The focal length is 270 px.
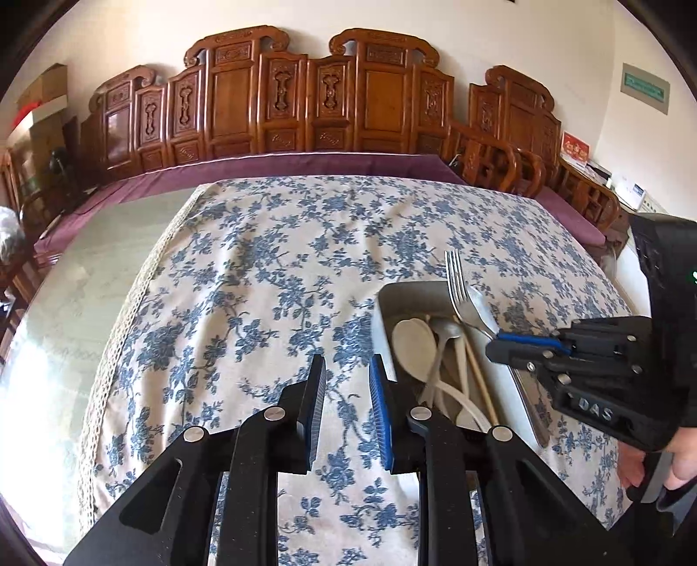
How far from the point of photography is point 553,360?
11.8 centimetres

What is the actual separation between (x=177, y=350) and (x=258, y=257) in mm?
179

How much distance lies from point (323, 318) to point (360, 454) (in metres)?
0.16

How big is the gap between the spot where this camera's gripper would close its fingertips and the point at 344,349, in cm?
15.0

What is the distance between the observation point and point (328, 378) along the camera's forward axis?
25.6cm

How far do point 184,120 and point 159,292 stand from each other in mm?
1158

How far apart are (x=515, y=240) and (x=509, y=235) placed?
0.02m

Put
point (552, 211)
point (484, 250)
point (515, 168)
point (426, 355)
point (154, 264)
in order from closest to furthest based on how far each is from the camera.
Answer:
point (426, 355) < point (154, 264) < point (484, 250) < point (515, 168) < point (552, 211)

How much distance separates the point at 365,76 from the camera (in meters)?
0.91

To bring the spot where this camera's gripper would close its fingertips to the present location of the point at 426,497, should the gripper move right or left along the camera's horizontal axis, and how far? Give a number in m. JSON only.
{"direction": "right", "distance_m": 0.019}

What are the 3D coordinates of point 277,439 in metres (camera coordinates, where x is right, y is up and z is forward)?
(-0.022, -0.045, 0.073)

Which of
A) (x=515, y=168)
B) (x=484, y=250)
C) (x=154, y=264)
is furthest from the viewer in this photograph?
(x=515, y=168)

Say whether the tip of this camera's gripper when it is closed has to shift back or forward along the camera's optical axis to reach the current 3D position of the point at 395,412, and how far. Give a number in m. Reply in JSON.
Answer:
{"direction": "back", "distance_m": 0.050}

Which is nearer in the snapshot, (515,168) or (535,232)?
(535,232)

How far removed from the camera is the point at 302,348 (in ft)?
0.91

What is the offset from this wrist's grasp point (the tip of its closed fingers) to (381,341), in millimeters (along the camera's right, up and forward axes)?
(30, -5, 103)

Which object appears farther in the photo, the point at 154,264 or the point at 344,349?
the point at 154,264

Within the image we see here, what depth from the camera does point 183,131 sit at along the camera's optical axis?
3.065ft

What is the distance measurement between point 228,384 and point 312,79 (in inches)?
49.40

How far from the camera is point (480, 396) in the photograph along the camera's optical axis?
0.24m

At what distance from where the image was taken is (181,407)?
21.1 cm

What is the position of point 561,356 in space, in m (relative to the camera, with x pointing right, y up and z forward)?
(0.127, -0.036, 0.119)

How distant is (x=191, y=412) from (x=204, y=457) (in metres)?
0.20

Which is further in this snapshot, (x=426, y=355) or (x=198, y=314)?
(x=198, y=314)

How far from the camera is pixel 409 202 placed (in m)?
0.52

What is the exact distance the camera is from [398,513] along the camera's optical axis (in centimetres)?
16.5

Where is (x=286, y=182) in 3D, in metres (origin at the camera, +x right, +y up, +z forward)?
(-0.138, 0.258, 0.557)
